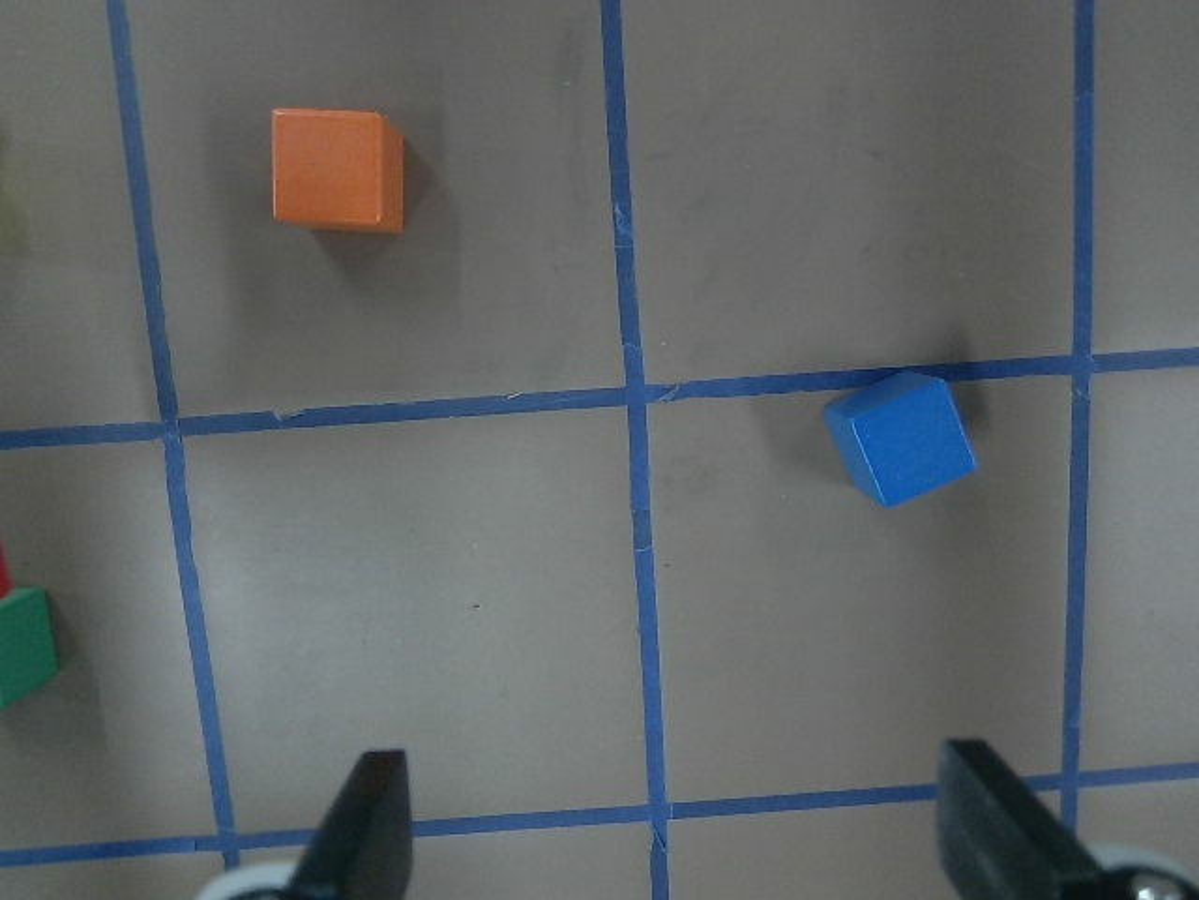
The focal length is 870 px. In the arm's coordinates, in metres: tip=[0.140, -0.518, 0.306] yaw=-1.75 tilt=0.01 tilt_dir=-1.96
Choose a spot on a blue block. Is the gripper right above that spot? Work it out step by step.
Blue block: pixel (902, 439)
Going straight down, the gripper lands at: (625, 504)
Error right in the image ≈ 0.132 m
Error up in the image ≈ 0.037 m
Image right, in the arm's axes = (cos(yaw), sin(yaw)) = (cos(-1.75), sin(-1.75)) = (-0.178, -0.984)
Image up, in the arm's axes = (-sin(yaw), cos(yaw)) = (0.984, -0.178)
Move = error right × image right + error up × image up = 0.132 × (-0.178, -0.984) + 0.037 × (0.984, -0.178) = (0.013, -0.136) m
Target = tip + move = (0.140, -0.518) + (0.013, -0.136) = (0.153, -0.654) m
Length of the move = √(0.013² + (-0.136)²) = 0.137 m
Lined up (within 0.02 m)? 0.137 ≥ 0.02, so no
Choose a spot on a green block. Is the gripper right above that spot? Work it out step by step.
Green block: pixel (27, 638)
Going straight down, the gripper lands at: (625, 504)
Error right in the image ≈ -0.315 m
Error up in the image ≈ -0.060 m
Image right, in the arm's axes = (cos(yaw), sin(yaw)) = (cos(-1.75), sin(-1.75)) = (-0.178, -0.984)
Image up, in the arm's axes = (-sin(yaw), cos(yaw)) = (0.984, -0.178)
Move = error right × image right + error up × image up = -0.315 × (-0.178, -0.984) + (-0.060) × (0.984, -0.178) = (-0.003, 0.321) m
Target = tip + move = (0.140, -0.518) + (-0.003, 0.321) = (0.137, -0.197) m
Length of the move = √((-0.003)² + 0.321²) = 0.321 m
Lined up (within 0.02 m)? 0.321 ≥ 0.02, so no
